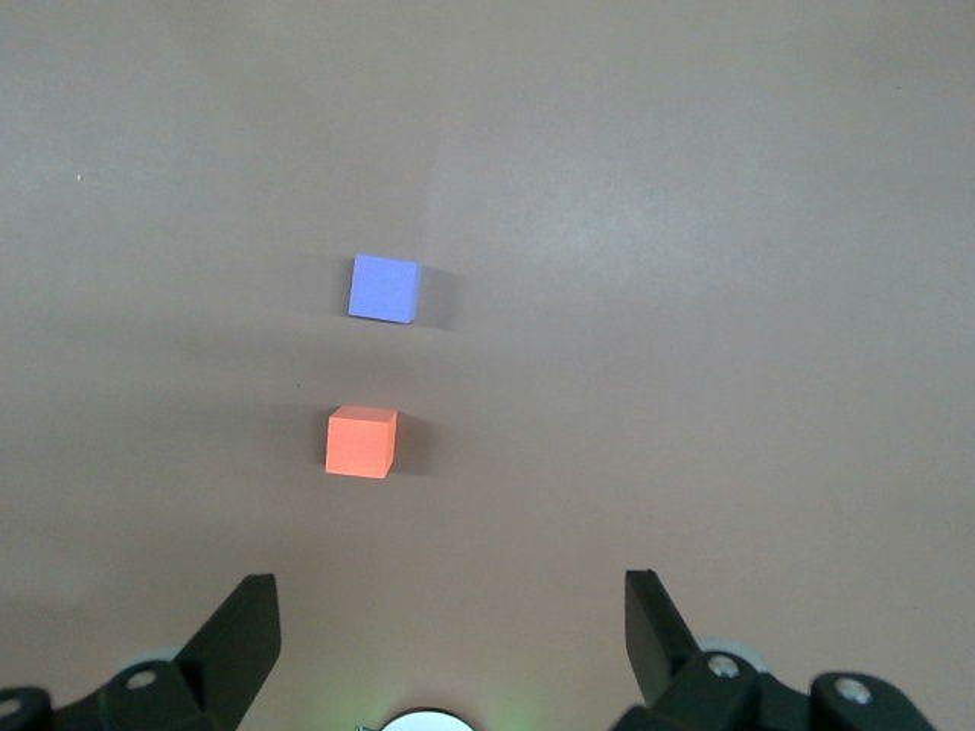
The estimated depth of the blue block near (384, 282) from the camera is 58 cm.
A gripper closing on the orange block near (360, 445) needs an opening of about 7 cm.
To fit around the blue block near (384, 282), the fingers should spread 6 cm.
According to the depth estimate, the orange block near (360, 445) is 60 cm from the camera.
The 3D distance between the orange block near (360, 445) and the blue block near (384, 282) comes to 17 cm.
